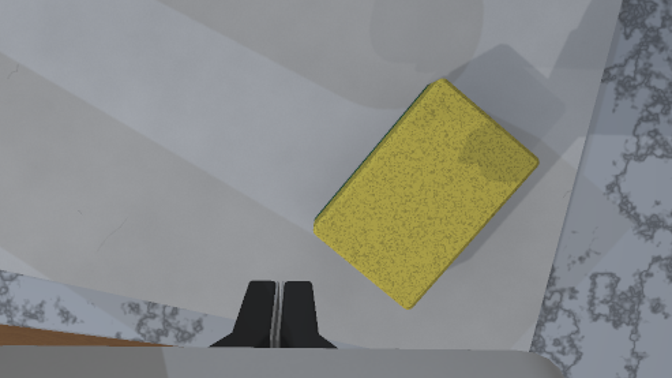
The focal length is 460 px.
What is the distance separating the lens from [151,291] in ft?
0.772

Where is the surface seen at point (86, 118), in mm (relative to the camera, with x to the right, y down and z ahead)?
(-124, -35, 224)

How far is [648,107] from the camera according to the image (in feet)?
0.764

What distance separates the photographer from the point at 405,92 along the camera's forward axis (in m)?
0.227

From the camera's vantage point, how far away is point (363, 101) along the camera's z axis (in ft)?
0.744

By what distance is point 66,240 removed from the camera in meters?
0.231

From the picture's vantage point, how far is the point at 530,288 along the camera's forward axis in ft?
0.789

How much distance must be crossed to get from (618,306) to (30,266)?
30.0 centimetres

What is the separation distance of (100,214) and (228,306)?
3.13 inches

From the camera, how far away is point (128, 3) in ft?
0.715

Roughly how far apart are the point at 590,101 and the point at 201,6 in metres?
0.194

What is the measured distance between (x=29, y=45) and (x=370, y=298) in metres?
0.210

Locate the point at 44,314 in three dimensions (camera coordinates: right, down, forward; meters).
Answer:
(-0.152, 0.065, 0.237)

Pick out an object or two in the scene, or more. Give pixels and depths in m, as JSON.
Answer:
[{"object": "sponge", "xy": [424, 193], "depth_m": 0.207}]

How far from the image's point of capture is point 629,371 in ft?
0.817
